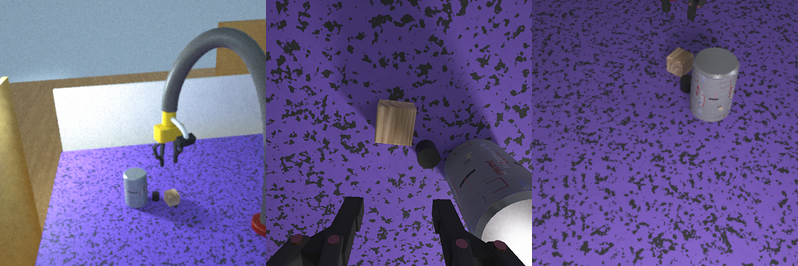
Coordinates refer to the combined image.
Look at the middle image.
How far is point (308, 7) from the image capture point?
0.668 feet

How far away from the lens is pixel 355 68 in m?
0.223

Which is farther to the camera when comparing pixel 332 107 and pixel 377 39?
pixel 332 107

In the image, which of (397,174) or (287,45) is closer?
(287,45)

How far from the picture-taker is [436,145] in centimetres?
25.3

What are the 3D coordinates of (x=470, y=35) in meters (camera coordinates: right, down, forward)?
(0.071, -0.097, 0.215)

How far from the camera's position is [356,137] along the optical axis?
24.7 cm

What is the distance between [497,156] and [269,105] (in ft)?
0.792

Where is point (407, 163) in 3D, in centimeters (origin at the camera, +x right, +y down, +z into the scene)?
(1.0, 3.7, 26.0)

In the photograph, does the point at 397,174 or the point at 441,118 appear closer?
the point at 441,118

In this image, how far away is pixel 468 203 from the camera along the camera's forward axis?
17.8cm

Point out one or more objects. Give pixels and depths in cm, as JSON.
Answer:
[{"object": "cube", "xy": [395, 122], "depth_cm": 20.4}, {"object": "cylinder", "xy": [427, 154], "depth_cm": 22.9}, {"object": "can", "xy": [507, 202], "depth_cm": 15.0}]

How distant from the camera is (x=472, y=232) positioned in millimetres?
164

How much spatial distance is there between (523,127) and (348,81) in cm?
20.3

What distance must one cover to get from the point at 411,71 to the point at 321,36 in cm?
9.6

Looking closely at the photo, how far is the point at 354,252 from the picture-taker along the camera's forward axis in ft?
0.996

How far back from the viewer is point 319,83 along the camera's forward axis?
22.7cm

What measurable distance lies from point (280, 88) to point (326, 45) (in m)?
0.069
